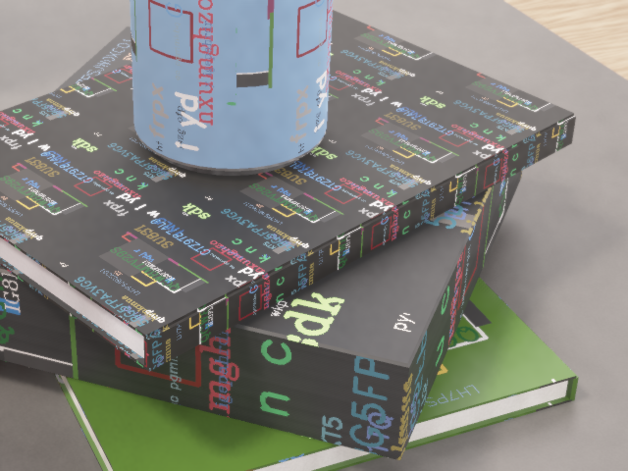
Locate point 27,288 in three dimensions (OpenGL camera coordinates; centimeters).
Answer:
(-8.8, -1.6, -43.0)

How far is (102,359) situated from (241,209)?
6.4 centimetres

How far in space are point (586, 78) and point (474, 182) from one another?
0.710ft

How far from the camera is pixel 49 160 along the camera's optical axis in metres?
0.464

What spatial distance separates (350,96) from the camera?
0.512 metres

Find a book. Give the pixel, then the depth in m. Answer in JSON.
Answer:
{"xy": [254, 234], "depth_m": 0.430}

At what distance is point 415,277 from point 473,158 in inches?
2.39

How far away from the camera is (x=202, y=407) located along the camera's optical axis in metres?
0.432

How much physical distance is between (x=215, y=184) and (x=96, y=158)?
43 mm

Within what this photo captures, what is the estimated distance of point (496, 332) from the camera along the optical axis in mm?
474

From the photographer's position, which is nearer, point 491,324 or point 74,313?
point 74,313

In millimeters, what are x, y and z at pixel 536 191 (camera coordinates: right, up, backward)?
(92, 18, -576)

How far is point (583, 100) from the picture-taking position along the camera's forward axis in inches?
25.54

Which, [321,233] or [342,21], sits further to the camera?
[342,21]

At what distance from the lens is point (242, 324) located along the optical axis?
0.411 m

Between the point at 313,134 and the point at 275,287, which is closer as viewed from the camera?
the point at 275,287

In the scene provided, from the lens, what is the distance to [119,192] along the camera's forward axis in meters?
0.448

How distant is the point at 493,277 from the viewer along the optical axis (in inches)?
20.54
